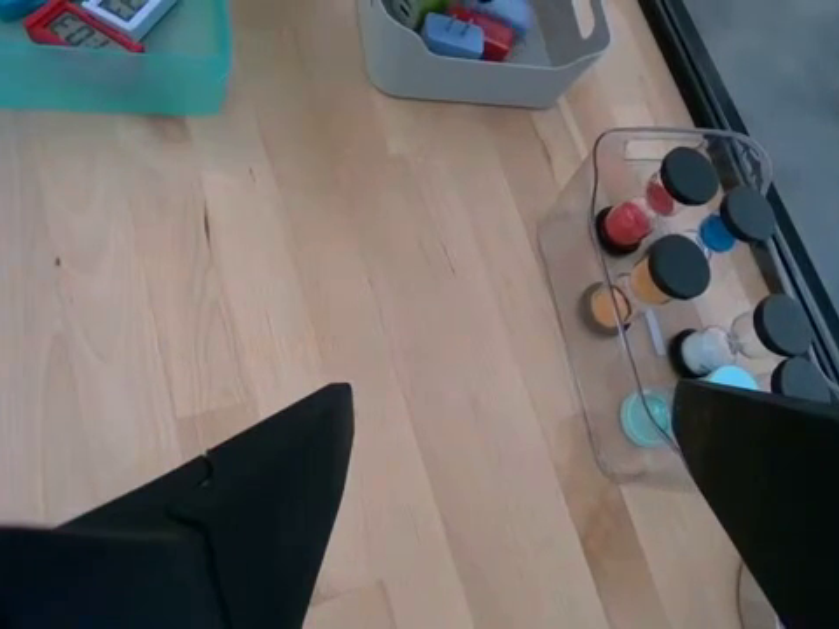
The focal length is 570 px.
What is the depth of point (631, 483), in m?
0.435
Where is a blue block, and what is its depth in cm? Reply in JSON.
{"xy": [453, 37], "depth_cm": 43.5}
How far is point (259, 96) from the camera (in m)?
0.429
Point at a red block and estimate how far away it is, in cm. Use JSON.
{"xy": [499, 34], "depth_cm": 47.3}
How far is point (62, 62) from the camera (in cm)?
33.3
